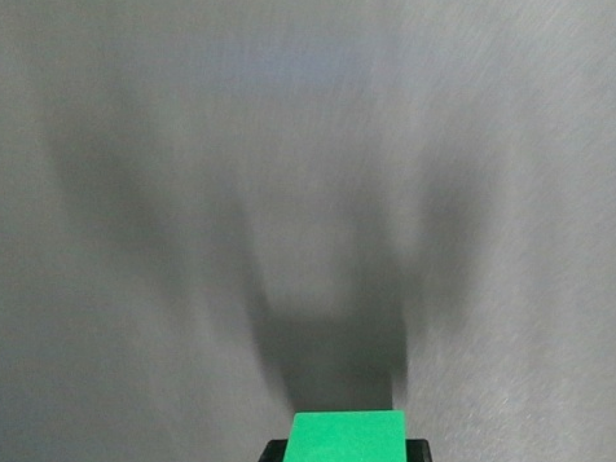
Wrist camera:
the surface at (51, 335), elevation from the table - 0.0 cm
